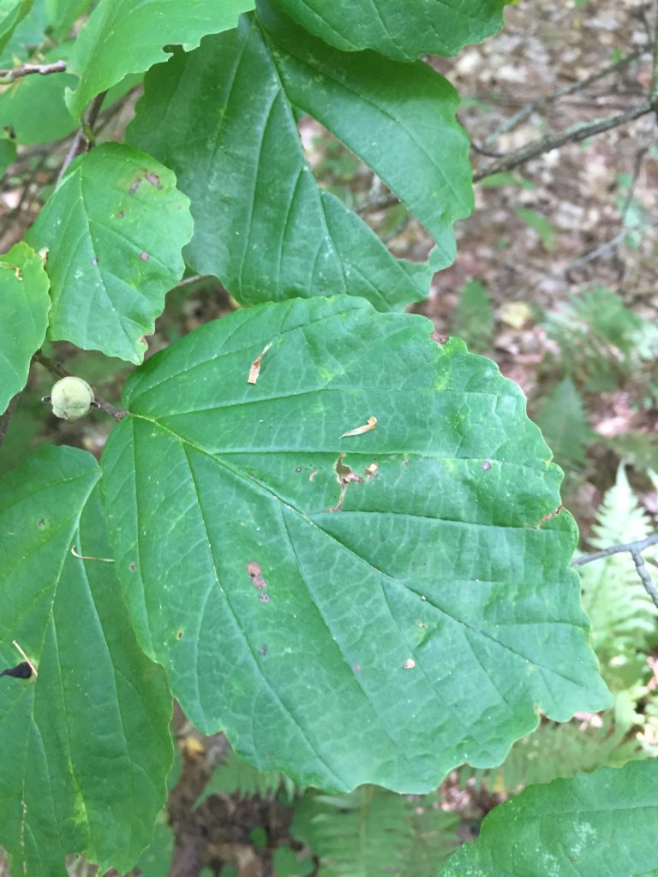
- Confirm or deny: the large green leaf near (x=359, y=577) is wider than 3 inches.
(A) No
(B) Yes
- B
- What distance separates the curled brown leaf bit near (x=343, y=480) from the camera?
(A) 3 inches
(B) 9 inches
(C) 6 inches
(D) 15 inches
- B
- Taking depth into account, what's the distance between the bare stem near (x=82, y=135) and the large green leaf near (x=359, y=577)?
(A) 14 inches
(B) 9 inches
(C) 4 inches
(D) 6 inches
- D
